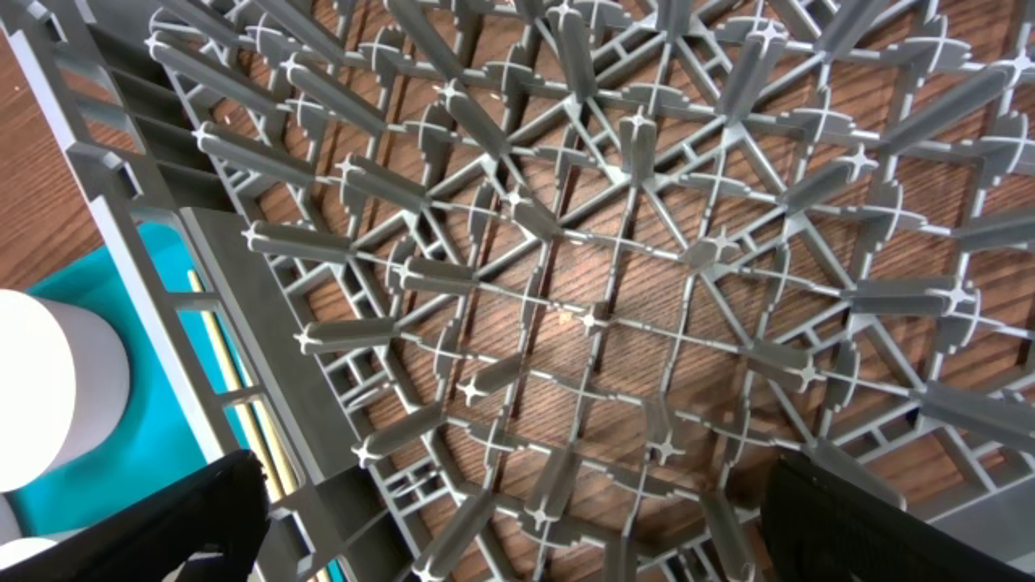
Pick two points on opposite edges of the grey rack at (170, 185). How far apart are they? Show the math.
Physical size ≈ 37.3 cm
Edge pixels: (130, 290), (979, 290)
Size in the image = 979 − 130 = 849 px
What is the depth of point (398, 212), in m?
0.287
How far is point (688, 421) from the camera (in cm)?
26.2
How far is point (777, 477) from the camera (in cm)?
9.2
